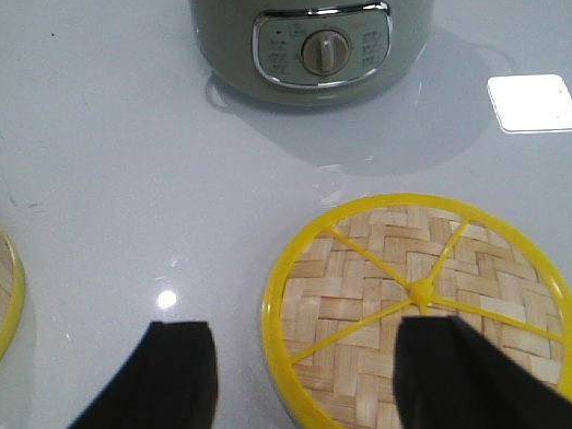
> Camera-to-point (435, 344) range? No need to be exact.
about 0.10 m
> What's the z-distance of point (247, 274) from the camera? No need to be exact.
about 0.43 m
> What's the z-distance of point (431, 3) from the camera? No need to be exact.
about 0.51 m
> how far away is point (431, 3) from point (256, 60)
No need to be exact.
about 0.18 m
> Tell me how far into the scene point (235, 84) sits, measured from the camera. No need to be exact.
about 0.52 m
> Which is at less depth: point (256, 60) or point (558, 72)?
point (256, 60)
